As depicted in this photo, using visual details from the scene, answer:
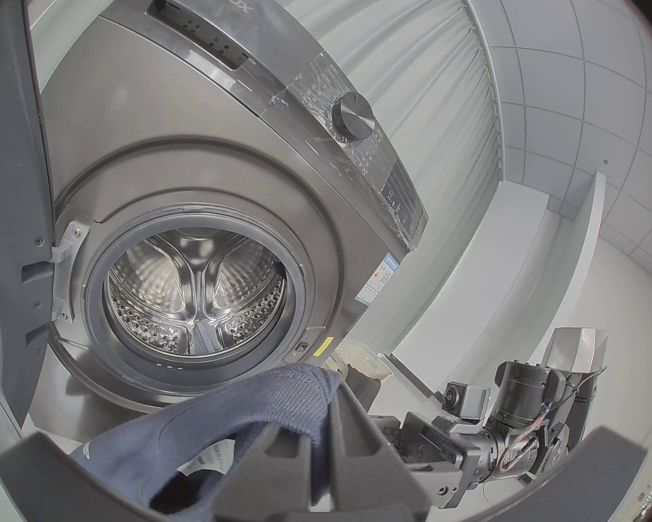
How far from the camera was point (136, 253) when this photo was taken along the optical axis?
0.377m

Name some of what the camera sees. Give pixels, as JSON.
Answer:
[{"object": "navy cloth", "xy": [253, 411]}]

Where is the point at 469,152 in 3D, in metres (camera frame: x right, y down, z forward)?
(1.248, -0.953, 1.465)

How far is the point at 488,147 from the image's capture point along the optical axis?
165.7 cm

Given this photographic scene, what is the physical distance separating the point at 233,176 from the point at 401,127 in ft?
3.763

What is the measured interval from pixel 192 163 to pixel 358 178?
0.202 meters

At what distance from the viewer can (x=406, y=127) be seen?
1005 mm

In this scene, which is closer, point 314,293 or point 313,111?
point 313,111

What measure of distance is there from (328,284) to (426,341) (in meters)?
2.323

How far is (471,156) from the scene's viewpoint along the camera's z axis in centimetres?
151.5

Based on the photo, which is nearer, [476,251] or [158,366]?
[158,366]

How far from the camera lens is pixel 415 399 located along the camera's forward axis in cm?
168.0

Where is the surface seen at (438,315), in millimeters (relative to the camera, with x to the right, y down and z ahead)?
(1319, 618, 2187)

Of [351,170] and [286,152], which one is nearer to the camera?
[286,152]

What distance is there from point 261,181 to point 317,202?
78mm

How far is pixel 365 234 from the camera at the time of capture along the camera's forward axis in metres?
0.329

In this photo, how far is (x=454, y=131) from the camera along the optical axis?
1.248 meters

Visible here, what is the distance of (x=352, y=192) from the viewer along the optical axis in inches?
10.89
